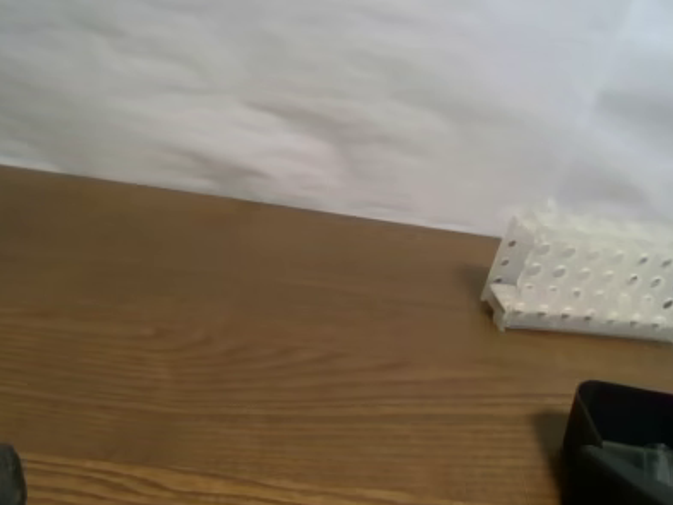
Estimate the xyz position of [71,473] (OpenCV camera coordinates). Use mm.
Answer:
(-142, 118, 280)

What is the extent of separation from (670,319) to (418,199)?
27.1 centimetres

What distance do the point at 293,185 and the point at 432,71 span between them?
0.189m

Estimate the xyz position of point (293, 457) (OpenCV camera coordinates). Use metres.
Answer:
(-0.025, 0.121, 0.320)

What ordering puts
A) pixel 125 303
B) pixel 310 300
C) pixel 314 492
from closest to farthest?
pixel 314 492 < pixel 125 303 < pixel 310 300

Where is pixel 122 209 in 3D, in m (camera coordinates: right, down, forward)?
(-0.222, -0.044, 0.560)

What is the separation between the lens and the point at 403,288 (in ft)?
1.716

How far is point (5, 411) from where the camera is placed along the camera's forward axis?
1.001 feet

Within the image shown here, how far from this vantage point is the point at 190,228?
1.813ft

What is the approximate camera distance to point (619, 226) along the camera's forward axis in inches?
19.52

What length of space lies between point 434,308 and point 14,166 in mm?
490

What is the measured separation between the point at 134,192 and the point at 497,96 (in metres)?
0.402

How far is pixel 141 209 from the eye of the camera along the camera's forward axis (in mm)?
568

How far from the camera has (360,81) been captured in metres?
0.584

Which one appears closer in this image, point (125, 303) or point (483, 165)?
point (125, 303)

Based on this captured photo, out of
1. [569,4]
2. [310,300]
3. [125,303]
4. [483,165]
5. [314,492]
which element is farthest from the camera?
[483,165]

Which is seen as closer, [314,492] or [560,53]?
[314,492]

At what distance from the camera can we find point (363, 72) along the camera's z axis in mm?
581

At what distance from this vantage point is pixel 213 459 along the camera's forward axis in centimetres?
30.7

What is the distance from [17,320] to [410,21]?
0.446m

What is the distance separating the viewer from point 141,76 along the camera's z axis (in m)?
0.570

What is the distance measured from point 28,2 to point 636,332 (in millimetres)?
651
